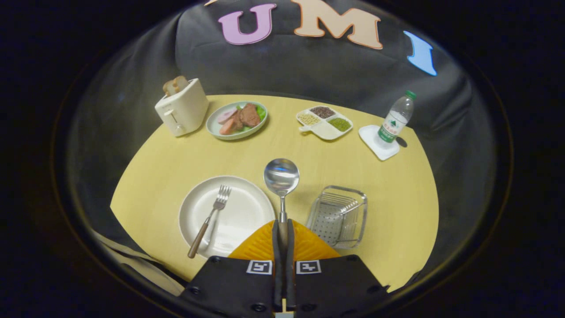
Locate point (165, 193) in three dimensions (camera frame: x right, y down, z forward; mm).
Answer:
(-339, 93, 295)

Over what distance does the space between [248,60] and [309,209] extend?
2.412 feet

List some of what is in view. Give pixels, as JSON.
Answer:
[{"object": "spoon", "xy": [281, 181]}]

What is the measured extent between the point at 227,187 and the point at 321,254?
0.903ft

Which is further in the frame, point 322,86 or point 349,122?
point 322,86

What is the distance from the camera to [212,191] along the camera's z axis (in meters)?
0.296

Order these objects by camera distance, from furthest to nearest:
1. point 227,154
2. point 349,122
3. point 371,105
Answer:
point 371,105 > point 349,122 > point 227,154

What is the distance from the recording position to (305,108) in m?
0.536

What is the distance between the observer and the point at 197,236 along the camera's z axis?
20.1 centimetres

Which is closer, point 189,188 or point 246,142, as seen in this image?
point 189,188

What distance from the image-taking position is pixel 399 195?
0.292m

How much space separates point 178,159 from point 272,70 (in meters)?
0.578

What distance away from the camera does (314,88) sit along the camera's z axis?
57.2 cm

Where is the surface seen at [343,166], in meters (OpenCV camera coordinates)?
(0.150, 0.006, 0.357)

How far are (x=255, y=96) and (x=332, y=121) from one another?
39.1cm

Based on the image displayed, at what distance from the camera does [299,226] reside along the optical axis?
0.409 feet

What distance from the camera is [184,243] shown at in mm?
222

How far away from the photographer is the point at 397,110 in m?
0.272
